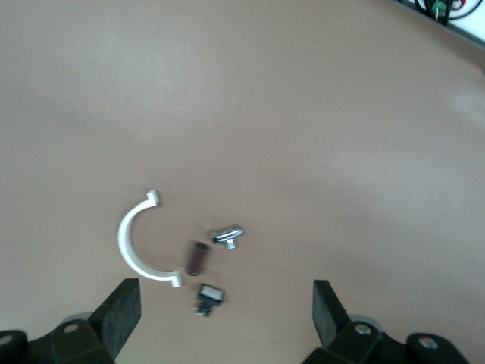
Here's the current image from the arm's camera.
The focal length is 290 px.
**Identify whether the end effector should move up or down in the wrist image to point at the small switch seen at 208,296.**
down

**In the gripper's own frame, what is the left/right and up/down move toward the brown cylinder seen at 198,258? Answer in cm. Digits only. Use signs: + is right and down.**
(-8.1, 11.6)

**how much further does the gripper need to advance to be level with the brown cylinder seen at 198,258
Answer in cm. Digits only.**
39.7

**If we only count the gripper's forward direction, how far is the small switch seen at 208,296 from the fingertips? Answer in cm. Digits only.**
39.9

